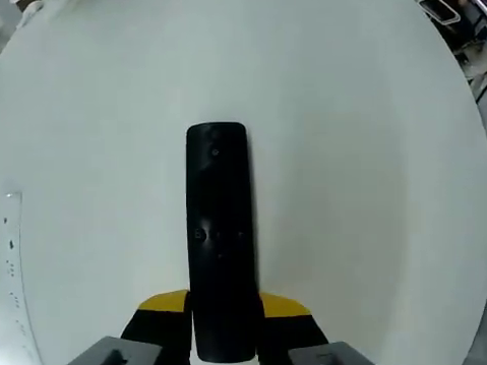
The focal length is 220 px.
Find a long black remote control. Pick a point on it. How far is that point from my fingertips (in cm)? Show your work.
Where the fingertips would meet: pixel (221, 267), depth ≈ 12.4 cm
Long black remote control: pixel (227, 308), depth ≈ 9.9 cm
Forward = object depth − fingertip depth = 9.9 − 12.4 = -2.5 cm
Right of the fingertips ≈ 0.4 cm
Down from the fingertips ≈ 1.4 cm
Total distance = √(forward² + right² + down²) = √((-2.5)² + 0.4² + 1.4²) = 2.9 cm
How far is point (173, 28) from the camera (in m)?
0.173
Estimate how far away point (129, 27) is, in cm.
18.3
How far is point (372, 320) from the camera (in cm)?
11.2
